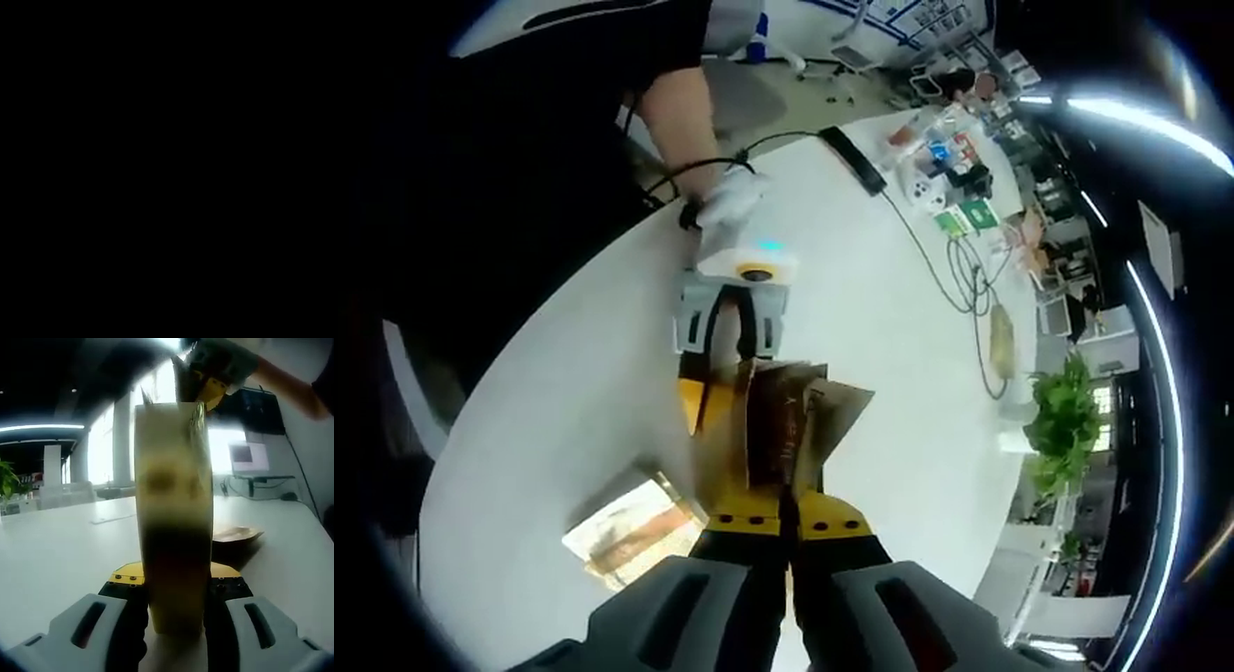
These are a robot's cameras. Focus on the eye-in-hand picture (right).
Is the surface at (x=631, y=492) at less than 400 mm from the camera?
Yes
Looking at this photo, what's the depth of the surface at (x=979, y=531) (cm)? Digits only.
57
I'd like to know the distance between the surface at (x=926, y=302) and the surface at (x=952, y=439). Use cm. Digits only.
28
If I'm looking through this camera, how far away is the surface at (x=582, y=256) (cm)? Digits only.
24
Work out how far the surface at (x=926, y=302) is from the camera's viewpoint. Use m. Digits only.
0.53
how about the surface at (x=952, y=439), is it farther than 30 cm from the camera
Yes
